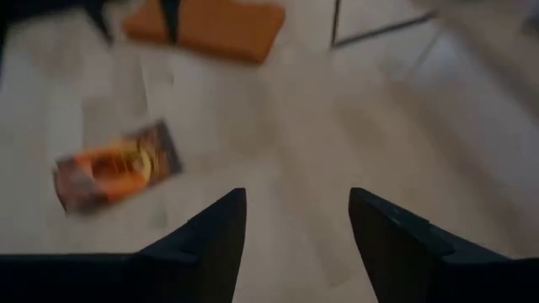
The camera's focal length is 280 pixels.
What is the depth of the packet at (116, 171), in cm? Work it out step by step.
Real size: about 6.4 cm
Opposite edges: (107, 147), (126, 198)
Size in the image = sqrt((126 - 107)^2 + (198 - 147)^2) = 54 px
Depth = focal length * real size / size in the image = 280 * 6.4 / 54 = 33.2 cm
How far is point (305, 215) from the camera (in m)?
0.280
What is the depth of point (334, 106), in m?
0.343
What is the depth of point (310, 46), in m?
0.396
